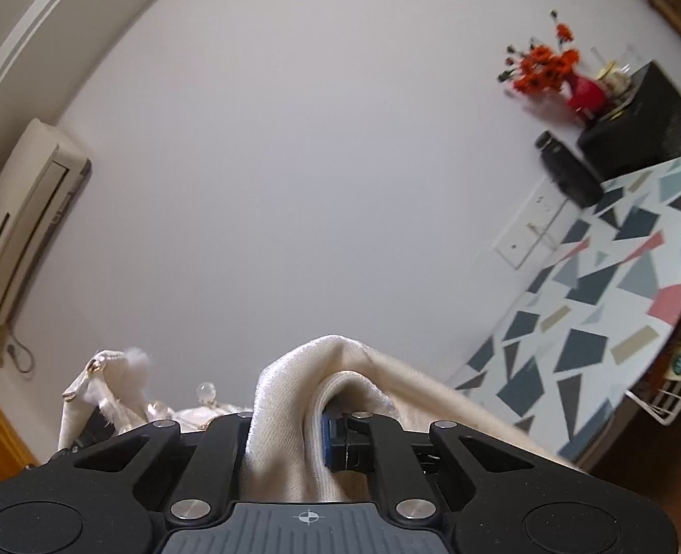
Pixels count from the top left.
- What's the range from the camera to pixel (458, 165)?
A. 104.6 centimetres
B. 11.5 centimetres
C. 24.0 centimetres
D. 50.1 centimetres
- A
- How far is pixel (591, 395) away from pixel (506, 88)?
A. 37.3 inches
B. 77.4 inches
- A
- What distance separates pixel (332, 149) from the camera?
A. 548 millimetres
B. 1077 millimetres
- B
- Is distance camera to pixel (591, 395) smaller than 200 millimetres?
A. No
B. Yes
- A
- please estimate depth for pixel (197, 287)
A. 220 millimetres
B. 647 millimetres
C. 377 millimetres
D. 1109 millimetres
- D
